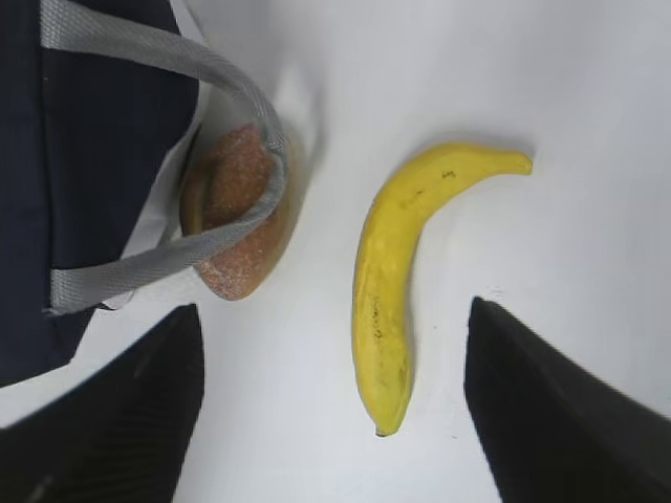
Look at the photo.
If a finger tracing straight across the picture must touch the banana at [393, 284] before the bread at [250, 260], does it start from the left or right?
Answer: right
Gripper's trailing side when heading for the banana at [393, 284], camera view: left or right?
Answer: left
Which side of the image is free of the grey strap at [158, 257], left or right?
Answer: right
If the gripper moved a little to the left in this view, would it get closer to the grey strap at [158, 257]?
Answer: yes
